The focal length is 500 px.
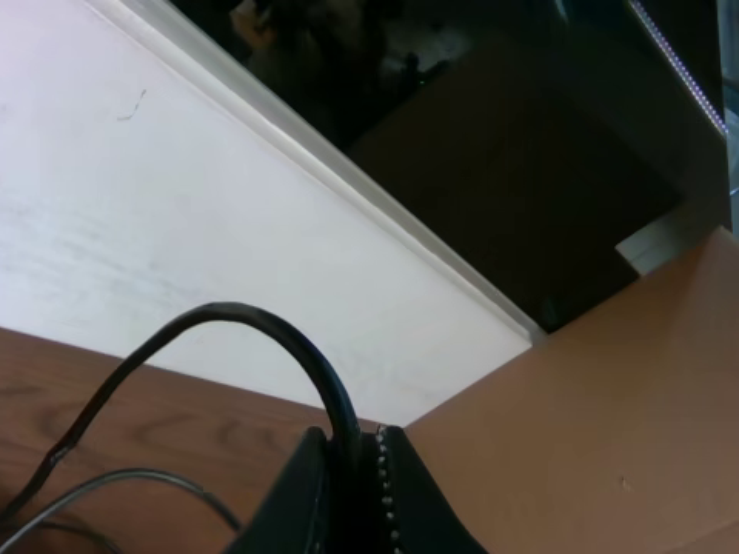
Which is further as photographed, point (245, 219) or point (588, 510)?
point (588, 510)

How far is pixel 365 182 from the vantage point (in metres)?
0.615

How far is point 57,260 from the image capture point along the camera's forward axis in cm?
49.0

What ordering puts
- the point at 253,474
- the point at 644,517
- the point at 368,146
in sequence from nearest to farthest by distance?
1. the point at 368,146
2. the point at 253,474
3. the point at 644,517

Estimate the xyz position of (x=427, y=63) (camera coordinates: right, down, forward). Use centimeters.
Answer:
(6.4, -24.0, 56.3)

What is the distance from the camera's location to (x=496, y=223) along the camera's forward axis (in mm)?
823

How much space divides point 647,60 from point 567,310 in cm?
52.0

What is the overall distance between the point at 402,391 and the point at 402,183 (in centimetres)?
48.8

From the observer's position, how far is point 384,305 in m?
0.757

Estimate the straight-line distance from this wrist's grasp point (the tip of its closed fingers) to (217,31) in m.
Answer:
0.461

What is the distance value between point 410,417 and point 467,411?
13.3 centimetres

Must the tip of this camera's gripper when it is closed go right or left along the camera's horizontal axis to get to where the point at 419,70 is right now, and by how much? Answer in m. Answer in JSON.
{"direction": "right", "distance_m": 0.060}

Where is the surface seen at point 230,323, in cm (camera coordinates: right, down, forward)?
(-18.6, 6.3, 66.2)

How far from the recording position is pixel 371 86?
55.9cm

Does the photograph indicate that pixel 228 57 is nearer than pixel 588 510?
Yes

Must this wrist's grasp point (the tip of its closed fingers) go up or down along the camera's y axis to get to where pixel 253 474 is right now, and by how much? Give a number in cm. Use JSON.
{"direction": "down", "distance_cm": 24.6}

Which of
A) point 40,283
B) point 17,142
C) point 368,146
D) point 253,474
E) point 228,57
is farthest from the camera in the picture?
point 253,474

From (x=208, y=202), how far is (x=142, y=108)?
0.384 feet

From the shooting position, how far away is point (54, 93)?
374 mm

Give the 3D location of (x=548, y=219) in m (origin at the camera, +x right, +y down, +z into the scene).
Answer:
(0.306, -0.099, 0.864)

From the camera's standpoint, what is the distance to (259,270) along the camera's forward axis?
60.2cm

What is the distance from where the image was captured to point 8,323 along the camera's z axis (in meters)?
0.528

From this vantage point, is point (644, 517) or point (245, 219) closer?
point (245, 219)

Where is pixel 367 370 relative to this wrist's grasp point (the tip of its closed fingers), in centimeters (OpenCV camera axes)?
(-0.1, 13.2, 79.7)

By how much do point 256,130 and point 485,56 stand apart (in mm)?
295

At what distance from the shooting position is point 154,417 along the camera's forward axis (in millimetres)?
620

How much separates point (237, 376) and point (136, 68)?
1.627 ft
